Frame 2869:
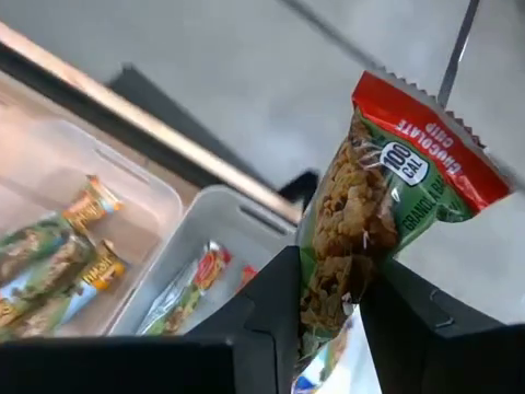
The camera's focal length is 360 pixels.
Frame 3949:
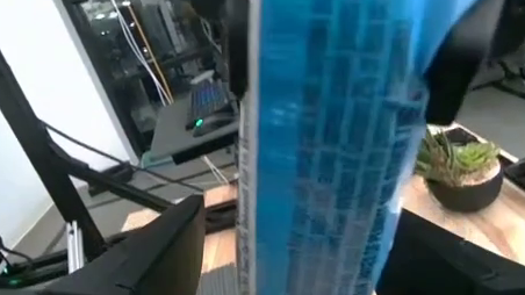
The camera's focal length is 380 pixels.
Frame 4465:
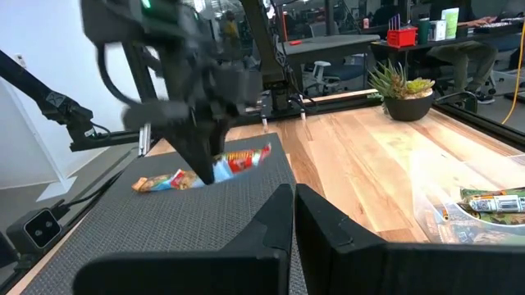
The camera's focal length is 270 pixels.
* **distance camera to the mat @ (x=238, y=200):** 0.416 m
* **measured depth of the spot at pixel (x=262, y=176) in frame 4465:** 0.473 m
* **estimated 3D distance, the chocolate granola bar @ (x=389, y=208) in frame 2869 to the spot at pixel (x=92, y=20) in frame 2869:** 1.583 m
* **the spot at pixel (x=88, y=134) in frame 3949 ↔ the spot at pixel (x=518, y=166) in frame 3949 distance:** 3.817 m
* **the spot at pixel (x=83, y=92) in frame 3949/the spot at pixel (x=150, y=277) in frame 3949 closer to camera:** the spot at pixel (x=150, y=277) in frame 3949
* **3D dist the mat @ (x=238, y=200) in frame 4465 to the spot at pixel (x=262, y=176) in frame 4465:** 0.075 m
